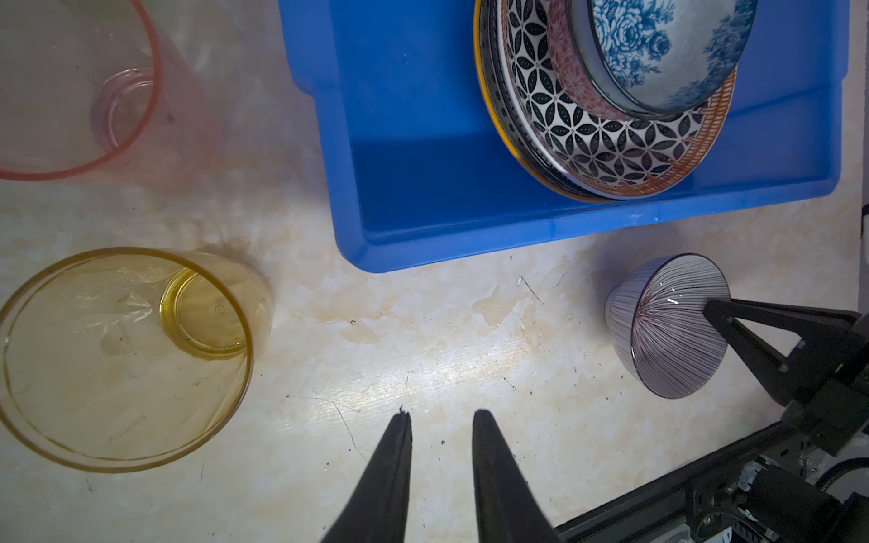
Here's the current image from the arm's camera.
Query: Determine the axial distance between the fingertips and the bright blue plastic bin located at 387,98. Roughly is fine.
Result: 18 cm
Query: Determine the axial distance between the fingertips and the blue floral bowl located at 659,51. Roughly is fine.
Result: 19 cm
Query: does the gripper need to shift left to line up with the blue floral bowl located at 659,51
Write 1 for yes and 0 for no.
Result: 0
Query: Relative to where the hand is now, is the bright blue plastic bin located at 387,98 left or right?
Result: Left
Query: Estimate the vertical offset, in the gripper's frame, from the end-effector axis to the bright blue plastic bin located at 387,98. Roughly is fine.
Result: 9 cm up
